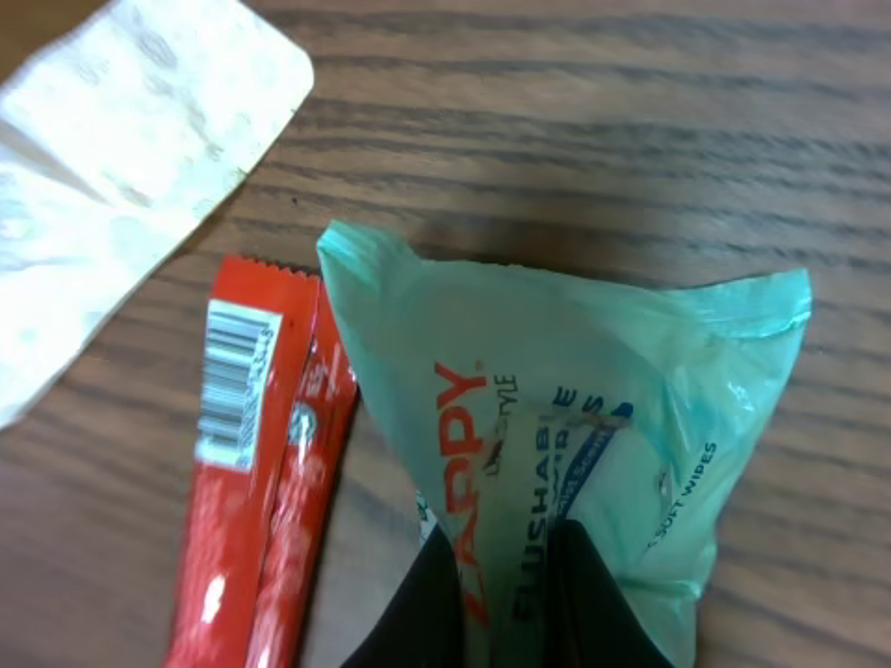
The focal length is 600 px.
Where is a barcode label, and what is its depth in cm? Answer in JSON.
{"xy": [242, 327], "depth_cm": 12.0}
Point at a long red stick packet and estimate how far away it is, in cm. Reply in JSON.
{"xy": [279, 383], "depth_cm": 12.0}
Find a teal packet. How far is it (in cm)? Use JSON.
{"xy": [572, 392], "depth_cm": 10.4}
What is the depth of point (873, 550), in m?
0.12
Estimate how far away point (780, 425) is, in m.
0.12
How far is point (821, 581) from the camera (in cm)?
11.9
